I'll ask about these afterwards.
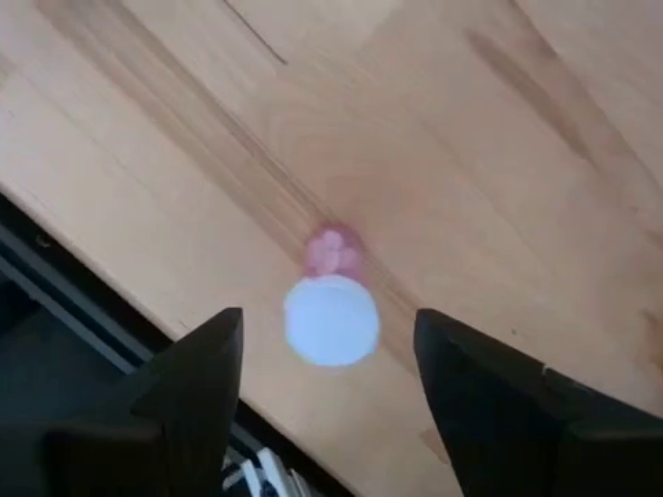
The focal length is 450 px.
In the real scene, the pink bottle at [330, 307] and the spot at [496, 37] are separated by 4.3 inches, point to point.
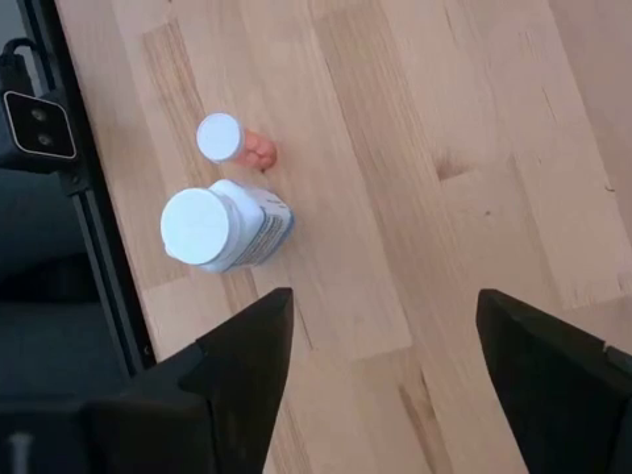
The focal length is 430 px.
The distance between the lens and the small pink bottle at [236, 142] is 9.4 inches.
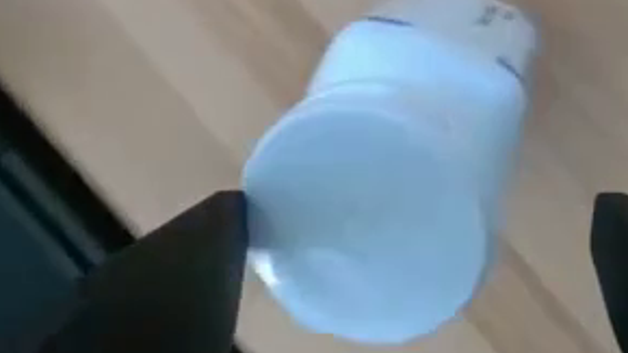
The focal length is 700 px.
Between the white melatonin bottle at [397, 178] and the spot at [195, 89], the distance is 4.5 inches.
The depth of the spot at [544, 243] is 7.4 inches.
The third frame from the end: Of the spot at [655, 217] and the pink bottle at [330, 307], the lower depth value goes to the pink bottle at [330, 307].
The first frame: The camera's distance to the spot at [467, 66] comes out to 6.3 inches.
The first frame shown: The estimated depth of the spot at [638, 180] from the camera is 6.8 inches.
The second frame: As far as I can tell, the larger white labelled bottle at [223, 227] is 8.5 inches from the camera.
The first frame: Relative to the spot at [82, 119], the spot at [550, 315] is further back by 1.0 inches.
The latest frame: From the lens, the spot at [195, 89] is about 8.0 inches away.
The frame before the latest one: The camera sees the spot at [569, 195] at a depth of 9.7 inches.
